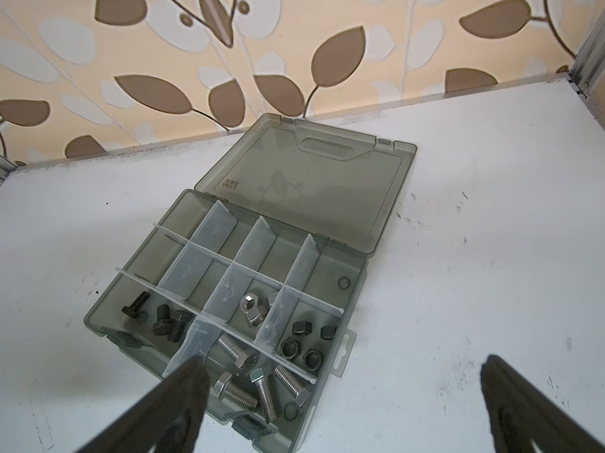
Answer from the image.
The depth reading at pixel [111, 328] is 38.1cm.
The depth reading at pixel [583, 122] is 35.8cm.
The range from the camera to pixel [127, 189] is 55.9cm.
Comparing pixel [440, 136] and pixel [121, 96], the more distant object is pixel [121, 96].
